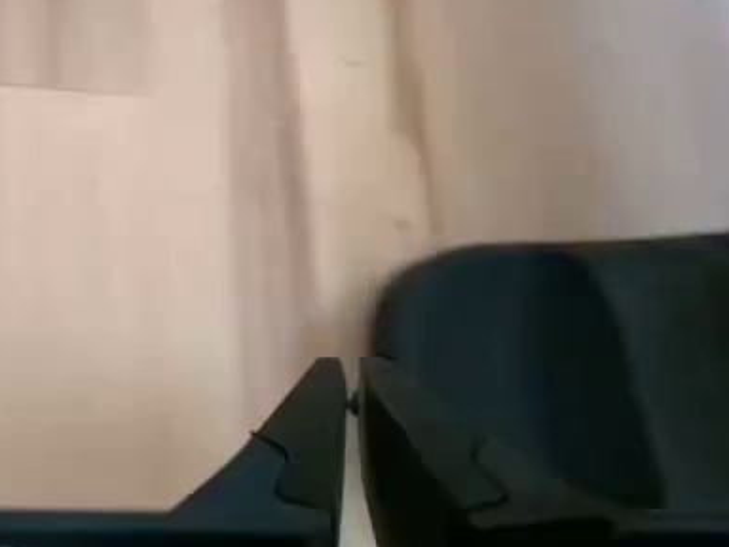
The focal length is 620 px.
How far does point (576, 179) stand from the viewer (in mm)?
238

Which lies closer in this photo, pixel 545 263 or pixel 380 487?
pixel 380 487

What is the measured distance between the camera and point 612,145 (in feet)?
0.828

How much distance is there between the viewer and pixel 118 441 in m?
0.141

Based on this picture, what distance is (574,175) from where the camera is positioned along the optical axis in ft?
0.781

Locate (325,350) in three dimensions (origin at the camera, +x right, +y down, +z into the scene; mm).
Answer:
(-12, 22, 174)

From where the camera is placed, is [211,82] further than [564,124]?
No

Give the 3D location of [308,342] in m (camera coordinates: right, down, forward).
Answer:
(-0.016, 0.019, 0.172)

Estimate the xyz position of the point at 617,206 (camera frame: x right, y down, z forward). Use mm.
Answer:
(95, -26, 246)

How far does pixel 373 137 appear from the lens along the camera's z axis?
0.196 m

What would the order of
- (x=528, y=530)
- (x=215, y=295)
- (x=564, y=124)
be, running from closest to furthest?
(x=528, y=530) < (x=215, y=295) < (x=564, y=124)

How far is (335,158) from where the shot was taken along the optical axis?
0.617 feet

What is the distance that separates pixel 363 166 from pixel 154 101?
6.6 centimetres

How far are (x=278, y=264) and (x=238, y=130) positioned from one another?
0.133 ft

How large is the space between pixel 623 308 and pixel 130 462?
6.14 inches

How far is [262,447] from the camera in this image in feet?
0.225

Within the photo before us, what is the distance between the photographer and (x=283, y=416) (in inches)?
3.04

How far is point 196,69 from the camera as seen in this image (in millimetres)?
170

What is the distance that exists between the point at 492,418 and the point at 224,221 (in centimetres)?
9.3

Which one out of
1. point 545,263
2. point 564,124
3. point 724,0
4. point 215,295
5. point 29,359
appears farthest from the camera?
point 724,0

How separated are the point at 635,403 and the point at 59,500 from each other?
0.167m

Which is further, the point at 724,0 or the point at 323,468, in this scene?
the point at 724,0

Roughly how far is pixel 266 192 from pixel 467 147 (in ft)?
0.256
